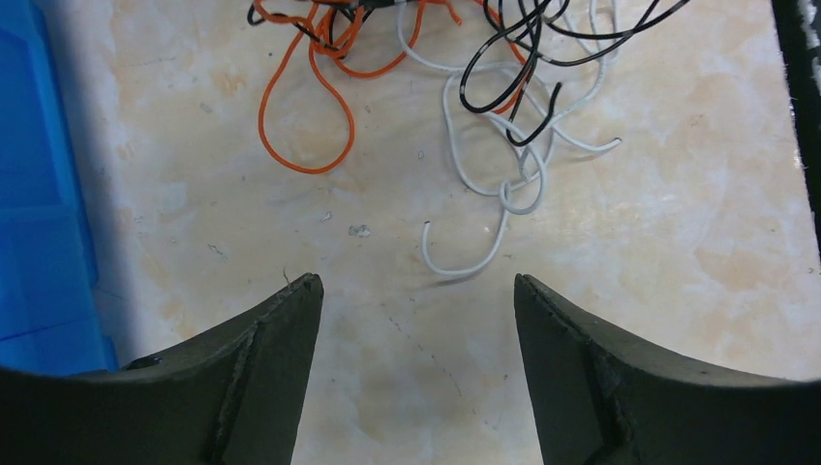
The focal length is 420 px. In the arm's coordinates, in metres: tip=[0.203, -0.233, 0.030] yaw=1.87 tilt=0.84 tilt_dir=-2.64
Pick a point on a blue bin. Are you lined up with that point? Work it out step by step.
Blue bin: at (55, 343)
Going straight down, the gripper lands at: (428, 277)
Gap right in the picture ≈ -0.124 m
Gap up in the picture ≈ -0.019 m
Picture right, in the arm's axes = (cos(yaw), sin(yaw)) = (cos(1.87), sin(1.87)) = (-0.295, 0.956)
Picture up, in the arm's axes = (-sin(yaw), cos(yaw)) = (-0.956, -0.295)
Move = gap right × picture right + gap up × picture up = -0.124 × (-0.295, 0.956) + (-0.019) × (-0.956, -0.295) = (0.055, -0.113) m
Target = tip + move = (0.203, -0.233) + (0.055, -0.113) = (0.258, -0.346) m
Distance to move = √(0.055² + (-0.113)²) = 0.126 m
Lined up (within 0.02 m)? 0.126 ≥ 0.02, so no
